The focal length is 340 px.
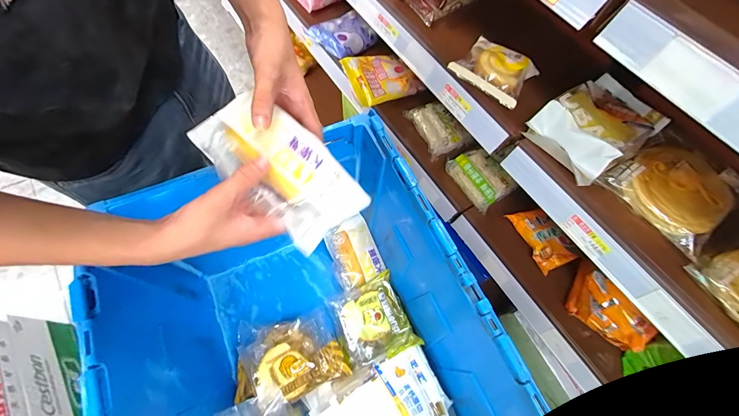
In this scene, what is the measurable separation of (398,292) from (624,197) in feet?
1.238

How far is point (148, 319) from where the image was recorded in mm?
442

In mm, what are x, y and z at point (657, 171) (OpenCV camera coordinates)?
(408, -52, 474)

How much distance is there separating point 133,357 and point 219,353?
207mm

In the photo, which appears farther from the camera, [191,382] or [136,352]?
[191,382]

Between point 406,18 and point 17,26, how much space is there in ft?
1.884

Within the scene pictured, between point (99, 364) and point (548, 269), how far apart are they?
29.18 inches

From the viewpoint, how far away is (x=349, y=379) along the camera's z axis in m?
0.542

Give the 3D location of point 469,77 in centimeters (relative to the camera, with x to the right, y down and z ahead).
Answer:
(15.6, -20.5, 52.6)

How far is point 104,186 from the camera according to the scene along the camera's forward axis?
0.440m

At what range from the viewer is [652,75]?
324mm

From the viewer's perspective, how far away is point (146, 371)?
400mm

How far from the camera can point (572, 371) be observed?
2.197 ft

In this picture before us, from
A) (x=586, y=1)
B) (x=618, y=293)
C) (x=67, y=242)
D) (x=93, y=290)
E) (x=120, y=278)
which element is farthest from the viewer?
(x=618, y=293)

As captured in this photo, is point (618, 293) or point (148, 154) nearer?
point (148, 154)

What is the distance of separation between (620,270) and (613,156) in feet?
0.516

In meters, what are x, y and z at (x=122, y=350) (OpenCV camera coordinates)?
(-0.278, 0.160, 0.377)

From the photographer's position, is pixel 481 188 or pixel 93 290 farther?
pixel 481 188

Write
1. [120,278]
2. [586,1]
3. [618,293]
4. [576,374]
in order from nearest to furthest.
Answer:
[586,1], [120,278], [618,293], [576,374]

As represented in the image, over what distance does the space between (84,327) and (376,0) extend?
2.211 feet

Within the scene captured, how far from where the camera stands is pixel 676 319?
1.403ft

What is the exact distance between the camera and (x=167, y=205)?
0.436 meters

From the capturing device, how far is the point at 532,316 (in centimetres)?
70.7
